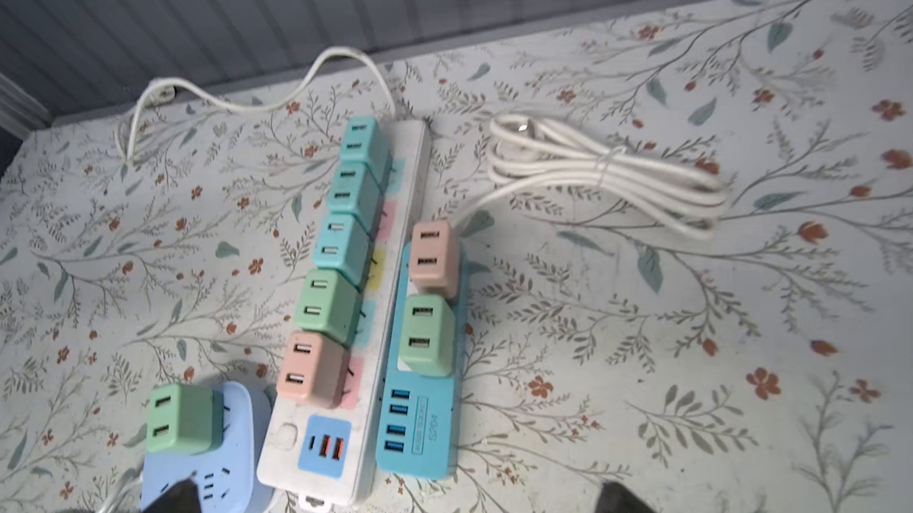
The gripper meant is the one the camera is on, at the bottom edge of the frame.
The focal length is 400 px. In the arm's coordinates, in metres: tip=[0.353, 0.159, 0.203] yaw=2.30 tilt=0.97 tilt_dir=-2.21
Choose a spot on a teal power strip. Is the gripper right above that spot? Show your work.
Teal power strip: at (417, 439)
Spot straight below the gripper: (479, 497)
Error right in the picture ~ -0.034 m
Error up in the picture ~ 0.031 m
Picture right, in the arm's axes = (cos(yaw), sin(yaw)) = (cos(2.30), sin(2.30)) = (-0.666, 0.746)
Picture up, in the arm's axes = (-sin(yaw), cos(yaw)) = (-0.746, -0.666)
Move = error right * picture right + error up * picture up = -0.034 * (-0.666, 0.746) + 0.031 * (-0.746, -0.666) = (0.000, -0.046) m
Goal = tip + move = (0.353, 0.159) + (0.000, -0.046) = (0.353, 0.113) m
Distance to move = sqrt(0.000**2 + (-0.046)**2) = 0.046 m
Lined up (within 0.02 m)? 0.046 >= 0.02, so no
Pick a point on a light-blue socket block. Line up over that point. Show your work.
Light-blue socket block: at (366, 149)
Spot straight below the gripper: (479, 497)
Error right in the picture ~ -0.055 m
Error up in the picture ~ 0.225 m
Picture right, in the arm's axes = (cos(yaw), sin(yaw)) = (cos(2.30), sin(2.30)) = (-0.666, 0.746)
Picture up, in the arm's axes = (-sin(yaw), cos(yaw)) = (-0.746, -0.666)
Move = error right * picture right + error up * picture up = -0.055 * (-0.666, 0.746) + 0.225 * (-0.746, -0.666) = (-0.131, -0.191) m
Goal = tip + move = (0.353, 0.159) + (-0.131, -0.191) = (0.222, -0.032) m
Distance to move = sqrt((-0.131)**2 + (-0.191)**2) = 0.232 m
Lined up before moving (within 0.02 m)? 0.232 >= 0.02, so no
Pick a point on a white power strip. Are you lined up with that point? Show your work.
White power strip: at (319, 490)
Spot straight below the gripper: (479, 497)
Error right in the picture ~ -0.102 m
Error up in the picture ~ 0.004 m
Picture right, in the arm's axes = (cos(yaw), sin(yaw)) = (cos(2.30), sin(2.30)) = (-0.666, 0.746)
Picture up, in the arm's axes = (-sin(yaw), cos(yaw)) = (-0.746, -0.666)
Move = error right * picture right + error up * picture up = -0.102 * (-0.666, 0.746) + 0.004 * (-0.746, -0.666) = (0.065, -0.079) m
Goal = tip + move = (0.353, 0.159) + (0.065, -0.079) = (0.418, 0.080) m
Distance to move = sqrt(0.065**2 + (-0.079)**2) = 0.102 m
Lined up (within 0.02 m)? 0.102 >= 0.02, so no
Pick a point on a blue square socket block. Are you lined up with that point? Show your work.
Blue square socket block: at (220, 470)
Spot straight below the gripper: (479, 497)
Error right in the picture ~ -0.183 m
Error up in the picture ~ 0.017 m
Picture right, in the arm's axes = (cos(yaw), sin(yaw)) = (cos(2.30), sin(2.30)) = (-0.666, 0.746)
Picture up, in the arm's axes = (-sin(yaw), cos(yaw)) = (-0.746, -0.666)
Move = error right * picture right + error up * picture up = -0.183 * (-0.666, 0.746) + 0.017 * (-0.746, -0.666) = (0.109, -0.148) m
Goal = tip + move = (0.353, 0.159) + (0.109, -0.148) = (0.462, 0.011) m
Distance to move = sqrt(0.109**2 + (-0.148)**2) = 0.184 m
Lined up (within 0.02 m)? 0.184 >= 0.02, so no
